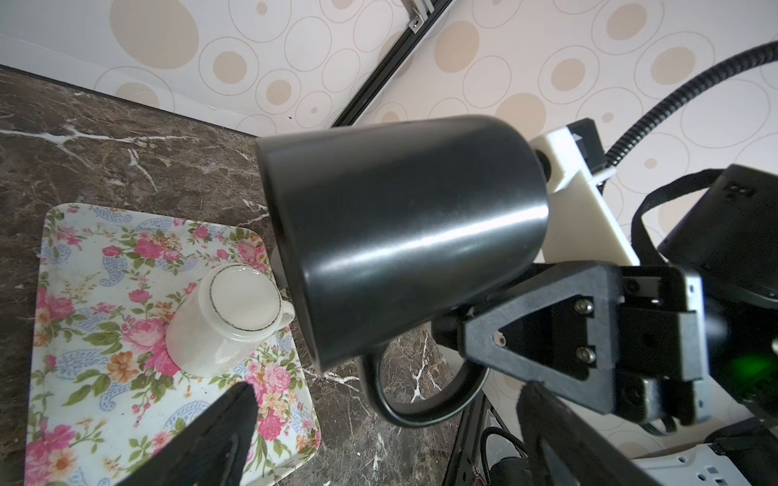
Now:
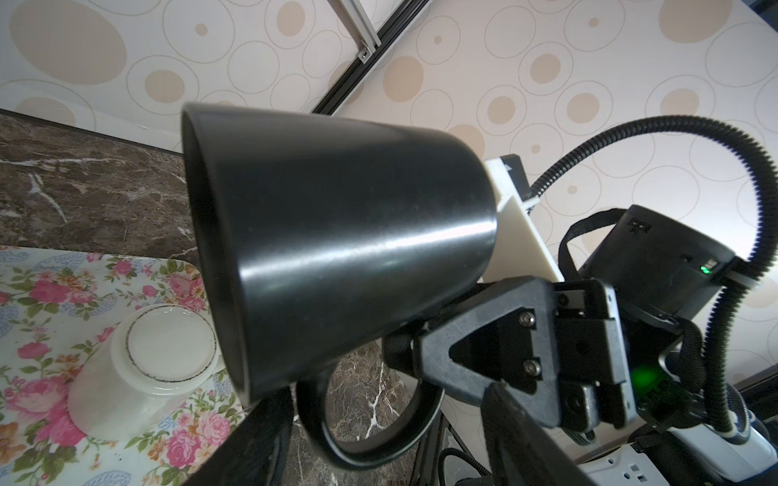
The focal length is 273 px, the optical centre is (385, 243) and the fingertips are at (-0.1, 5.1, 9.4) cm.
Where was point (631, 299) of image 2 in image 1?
[729, 277]
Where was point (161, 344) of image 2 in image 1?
[236, 299]
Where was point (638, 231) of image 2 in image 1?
[738, 197]
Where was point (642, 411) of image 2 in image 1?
[749, 403]
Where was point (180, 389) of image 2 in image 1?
[252, 338]
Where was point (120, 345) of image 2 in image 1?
[205, 295]
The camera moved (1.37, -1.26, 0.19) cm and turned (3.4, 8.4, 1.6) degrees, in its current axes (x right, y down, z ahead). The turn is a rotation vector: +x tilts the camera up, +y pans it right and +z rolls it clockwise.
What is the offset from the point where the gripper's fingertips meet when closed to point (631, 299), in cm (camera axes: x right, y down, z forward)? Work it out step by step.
Match in image 1: (729, 277)
Lens distortion: small
With the camera's turn undone = (729, 277) rotated by (-3.4, -8.4, -1.6) degrees = (644, 280)
Parallax in y = 280 - 299 = -19 px
Pixels from centre = 280 - 243 = 37 px
Depth = (focal length × move down - pixels from centre × move ahead) / parallax = (273 × (-1.26) - 37 × 0.19) / (-19) = (-343.98 - 7.03) / (-19) = -351.01 / (-19) = 18.5 cm
Right of the camera ≈ 16.8 cm
Down from the camera ≈ 3.6 cm
Offset = (right, down, depth) - fingertips = (16.8, 3.6, 18.5) - (-0.1, 5.1, 9.4) = (16.9, -1.5, 9.1) cm
Between the fingers? no
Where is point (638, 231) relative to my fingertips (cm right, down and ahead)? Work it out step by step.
Match in image 1: (738, 197)
Lens distortion: small, but non-square pixels can throw off triangulation
Depth by eye ≈ 17.6 cm
Right of the camera = (x - centre x) × depth / focal length = (638 - 385) × 17.6 / 273 = 16.3 cm
Down from the camera = (y - centre y) × depth / focal length = (231 - 243) × 17.6 / 273 = -0.8 cm
Offset = (right, down, depth) - fingertips = (16.3, -0.8, 17.6) - (-0.1, 5.1, 9.4) = (16.4, -5.9, 8.2) cm
Between the fingers? no
